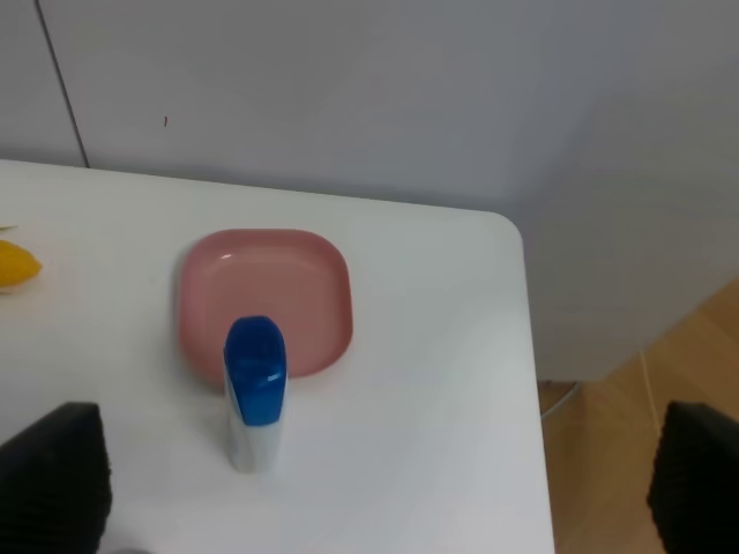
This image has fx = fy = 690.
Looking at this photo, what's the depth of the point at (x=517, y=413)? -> Its depth is about 21.8 in.
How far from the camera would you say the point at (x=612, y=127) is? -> Maybe 22.4 in.
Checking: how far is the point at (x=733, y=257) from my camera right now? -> Approximately 31.3 in.
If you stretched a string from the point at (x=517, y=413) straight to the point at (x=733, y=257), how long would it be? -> Just about 15.9 in.
